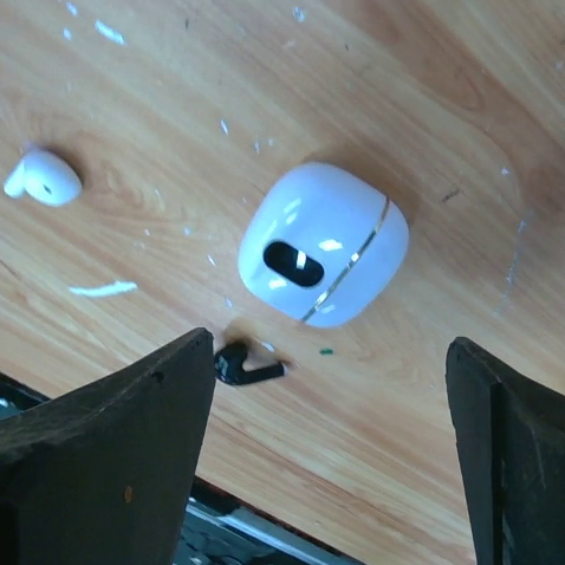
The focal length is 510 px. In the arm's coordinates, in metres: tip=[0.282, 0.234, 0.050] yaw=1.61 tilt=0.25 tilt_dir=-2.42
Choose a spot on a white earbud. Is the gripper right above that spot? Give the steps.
White earbud: pixel (43, 177)
Where the gripper would land: (335, 315)
Gap right in the picture ≈ -0.098 m
Gap up in the picture ≈ 0.033 m
Picture right, in the arm's axes = (cos(yaw), sin(yaw)) = (cos(1.61), sin(1.61)) = (-0.039, 0.999)
Picture up, in the arm's axes = (-sin(yaw), cos(yaw)) = (-0.999, -0.039)
Move = gap right × picture right + gap up × picture up = -0.098 × (-0.039, 0.999) + 0.033 × (-0.999, -0.039) = (-0.029, -0.099) m
Target = tip + move = (0.282, 0.234) + (-0.029, -0.099) = (0.253, 0.135) m
Length of the move = √((-0.029)² + (-0.099)²) = 0.103 m
Lined up (within 0.02 m)? 0.103 ≥ 0.02, so no
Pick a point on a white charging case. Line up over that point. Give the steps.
White charging case: pixel (328, 233)
Where the gripper would land: (335, 315)
Gap right in the picture ≈ -0.002 m
Gap up in the picture ≈ 0.029 m
Picture right, in the arm's axes = (cos(yaw), sin(yaw)) = (cos(1.61), sin(1.61)) = (-0.039, 0.999)
Picture up, in the arm's axes = (-sin(yaw), cos(yaw)) = (-0.999, -0.039)
Move = gap right × picture right + gap up × picture up = -0.002 × (-0.039, 0.999) + 0.029 × (-0.999, -0.039) = (-0.029, -0.003) m
Target = tip + move = (0.282, 0.234) + (-0.029, -0.003) = (0.253, 0.231) m
Length of the move = √((-0.029)² + (-0.003)²) = 0.029 m
Lined up before the move (within 0.02 m)? 0.029 ≥ 0.02, so no
